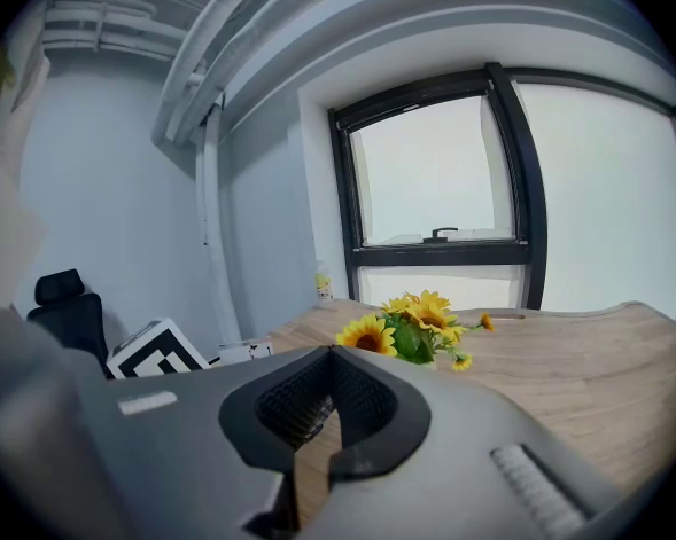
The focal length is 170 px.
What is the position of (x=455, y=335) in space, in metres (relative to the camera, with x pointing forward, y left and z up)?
(0.217, -0.168, -0.095)

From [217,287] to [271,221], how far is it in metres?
0.53

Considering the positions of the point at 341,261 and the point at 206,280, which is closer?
the point at 341,261

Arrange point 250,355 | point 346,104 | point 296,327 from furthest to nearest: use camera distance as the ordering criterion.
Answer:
point 346,104, point 296,327, point 250,355

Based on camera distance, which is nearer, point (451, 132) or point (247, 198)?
point (451, 132)

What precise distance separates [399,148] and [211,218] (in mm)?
1109

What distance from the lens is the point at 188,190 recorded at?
3.369ft

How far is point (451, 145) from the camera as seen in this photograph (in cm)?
60.5

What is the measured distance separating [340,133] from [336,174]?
0.25 m

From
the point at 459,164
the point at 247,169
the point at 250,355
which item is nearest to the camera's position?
the point at 250,355

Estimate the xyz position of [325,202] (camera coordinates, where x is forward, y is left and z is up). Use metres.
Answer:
(0.783, 0.058, 0.322)

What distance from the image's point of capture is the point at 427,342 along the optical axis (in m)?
0.23

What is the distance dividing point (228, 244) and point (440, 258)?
54.08 inches

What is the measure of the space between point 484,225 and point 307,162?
0.84m

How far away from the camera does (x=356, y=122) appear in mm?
739

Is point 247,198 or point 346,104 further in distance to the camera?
point 247,198

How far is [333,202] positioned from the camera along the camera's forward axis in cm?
84.4

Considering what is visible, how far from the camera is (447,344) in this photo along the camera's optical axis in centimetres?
23.4

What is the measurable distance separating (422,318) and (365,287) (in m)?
0.76

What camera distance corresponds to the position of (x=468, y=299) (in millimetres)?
724

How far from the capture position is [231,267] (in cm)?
121.1

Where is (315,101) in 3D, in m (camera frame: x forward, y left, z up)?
(0.673, 0.111, 0.883)

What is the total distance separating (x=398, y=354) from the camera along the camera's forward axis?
0.747 ft
